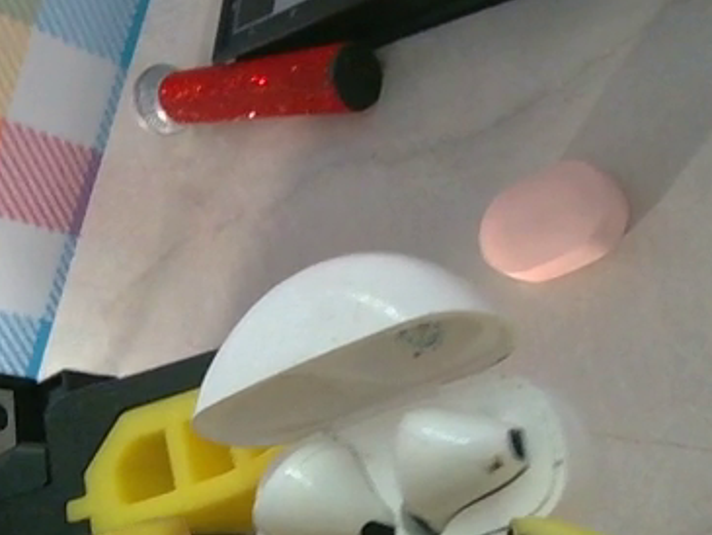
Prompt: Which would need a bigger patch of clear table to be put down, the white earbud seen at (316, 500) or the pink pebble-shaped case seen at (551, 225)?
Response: the pink pebble-shaped case

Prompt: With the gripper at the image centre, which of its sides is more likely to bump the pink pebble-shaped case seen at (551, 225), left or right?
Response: right

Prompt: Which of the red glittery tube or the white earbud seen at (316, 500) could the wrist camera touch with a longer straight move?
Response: the red glittery tube

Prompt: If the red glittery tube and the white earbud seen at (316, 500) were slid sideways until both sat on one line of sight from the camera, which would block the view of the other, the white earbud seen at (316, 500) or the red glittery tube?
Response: the white earbud

